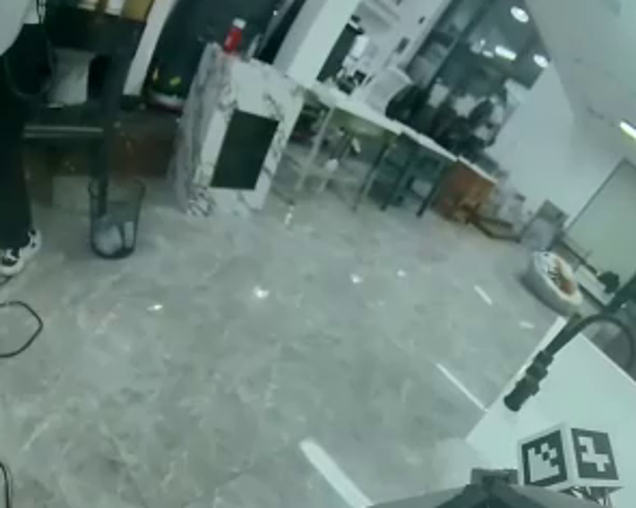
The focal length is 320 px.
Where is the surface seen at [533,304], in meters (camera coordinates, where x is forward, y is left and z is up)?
(2.817, -2.148, -0.461)

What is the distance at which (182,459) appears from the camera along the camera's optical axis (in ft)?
2.82

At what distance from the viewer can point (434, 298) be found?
211.5 centimetres

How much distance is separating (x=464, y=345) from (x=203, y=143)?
5.828 ft

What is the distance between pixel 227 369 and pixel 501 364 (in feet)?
4.97

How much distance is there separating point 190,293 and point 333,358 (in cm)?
64.0

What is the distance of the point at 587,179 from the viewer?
3786 mm

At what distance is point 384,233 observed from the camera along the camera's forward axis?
9.074 feet

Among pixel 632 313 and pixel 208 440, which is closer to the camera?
pixel 208 440

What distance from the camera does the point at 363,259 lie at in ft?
7.29

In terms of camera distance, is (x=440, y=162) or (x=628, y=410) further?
(x=440, y=162)

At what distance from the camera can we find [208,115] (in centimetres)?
173.9

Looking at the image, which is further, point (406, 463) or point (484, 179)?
point (484, 179)

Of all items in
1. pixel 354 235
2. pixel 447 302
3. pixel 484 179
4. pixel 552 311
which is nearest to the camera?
pixel 447 302

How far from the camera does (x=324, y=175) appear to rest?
2709 mm

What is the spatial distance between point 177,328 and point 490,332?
6.027 ft

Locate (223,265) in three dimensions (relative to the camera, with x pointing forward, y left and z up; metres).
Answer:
(1.677, 0.446, -0.048)

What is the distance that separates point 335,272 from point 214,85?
1148 millimetres

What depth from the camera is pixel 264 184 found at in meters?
2.11

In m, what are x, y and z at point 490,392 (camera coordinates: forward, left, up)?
(1.429, -0.851, -0.721)

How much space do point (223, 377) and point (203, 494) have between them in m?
0.40

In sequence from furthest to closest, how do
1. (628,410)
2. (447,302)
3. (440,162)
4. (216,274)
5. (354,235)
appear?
(440,162)
(354,235)
(447,302)
(216,274)
(628,410)

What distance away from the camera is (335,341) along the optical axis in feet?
4.80
